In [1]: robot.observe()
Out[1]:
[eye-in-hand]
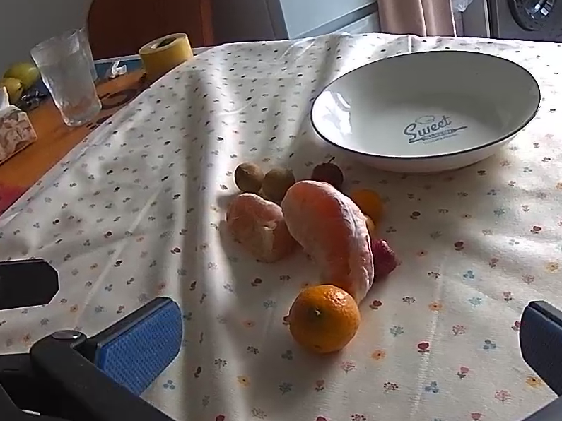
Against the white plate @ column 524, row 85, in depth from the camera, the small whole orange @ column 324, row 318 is closer.
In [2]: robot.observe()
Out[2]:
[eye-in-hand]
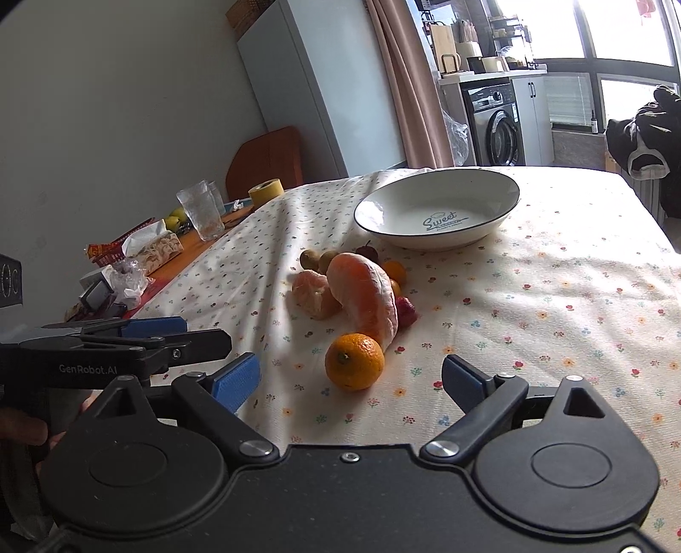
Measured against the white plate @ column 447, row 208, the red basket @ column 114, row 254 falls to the left in the image.
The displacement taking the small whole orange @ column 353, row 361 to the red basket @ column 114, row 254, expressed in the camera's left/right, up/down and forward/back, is 60.5 centimeters left, 12.0 centimeters up and 44.9 centimeters forward.
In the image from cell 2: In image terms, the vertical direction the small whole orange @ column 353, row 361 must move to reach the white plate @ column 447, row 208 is up.
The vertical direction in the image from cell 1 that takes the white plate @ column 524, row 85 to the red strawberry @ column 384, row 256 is down.
